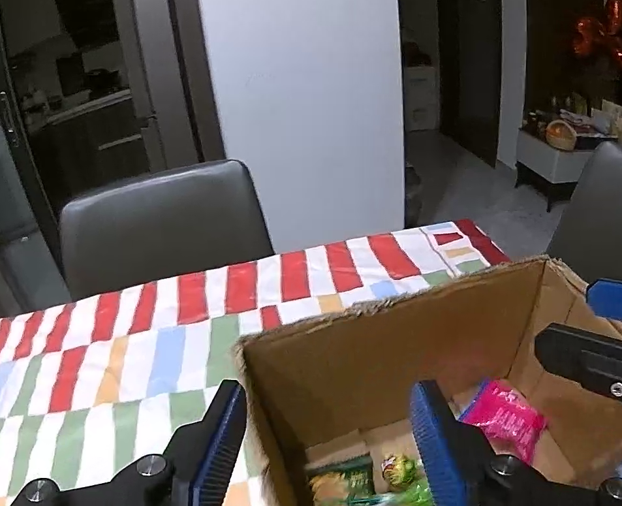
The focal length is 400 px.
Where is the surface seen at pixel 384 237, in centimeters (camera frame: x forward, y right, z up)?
(58.7, 10.9, 2.4)

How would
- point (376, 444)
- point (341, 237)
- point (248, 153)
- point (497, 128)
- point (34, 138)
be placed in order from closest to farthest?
point (376, 444)
point (248, 153)
point (341, 237)
point (497, 128)
point (34, 138)

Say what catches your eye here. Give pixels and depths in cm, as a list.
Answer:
- open cardboard box (373, 360): 26.1 cm
- bright green sweet (402, 480): 24.2 cm
- pink packet (506, 422): 26.9 cm

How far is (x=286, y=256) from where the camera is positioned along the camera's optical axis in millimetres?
577

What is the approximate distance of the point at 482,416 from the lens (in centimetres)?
28.1

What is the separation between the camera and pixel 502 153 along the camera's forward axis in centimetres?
245.7

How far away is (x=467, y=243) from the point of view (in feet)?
1.81

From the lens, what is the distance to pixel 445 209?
214.5 cm

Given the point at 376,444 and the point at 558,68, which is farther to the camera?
the point at 558,68

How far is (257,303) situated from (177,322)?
10.4 cm

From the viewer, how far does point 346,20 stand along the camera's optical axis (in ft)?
3.52

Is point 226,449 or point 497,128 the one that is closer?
point 226,449

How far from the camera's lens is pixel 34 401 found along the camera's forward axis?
1.248ft

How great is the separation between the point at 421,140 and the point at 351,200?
2.06 m

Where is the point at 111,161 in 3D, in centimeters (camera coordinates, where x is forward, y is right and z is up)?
(298.3, -165.2, 78.2)

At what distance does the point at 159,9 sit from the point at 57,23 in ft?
7.95

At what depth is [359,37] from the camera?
1.11m

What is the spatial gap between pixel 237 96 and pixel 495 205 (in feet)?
5.41
